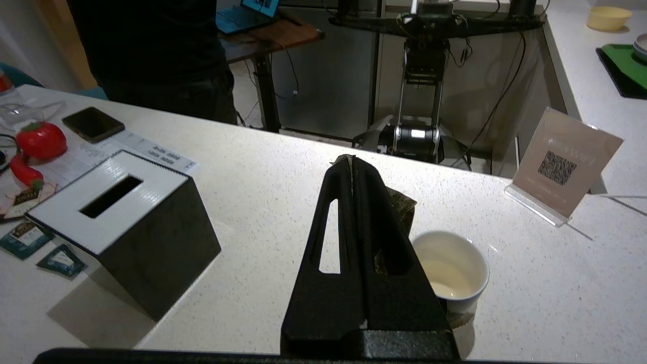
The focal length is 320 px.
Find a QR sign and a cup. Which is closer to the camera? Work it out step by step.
QR sign: at (558, 167), depth ≈ 47.2 cm
Cup: at (452, 259), depth ≈ 38.6 cm
Depths: 38.6 < 47.2
Answer: cup
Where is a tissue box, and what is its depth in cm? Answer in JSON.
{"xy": [127, 213], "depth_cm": 36.5}
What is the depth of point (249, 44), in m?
1.262
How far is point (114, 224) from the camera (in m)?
0.353
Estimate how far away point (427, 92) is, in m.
1.538
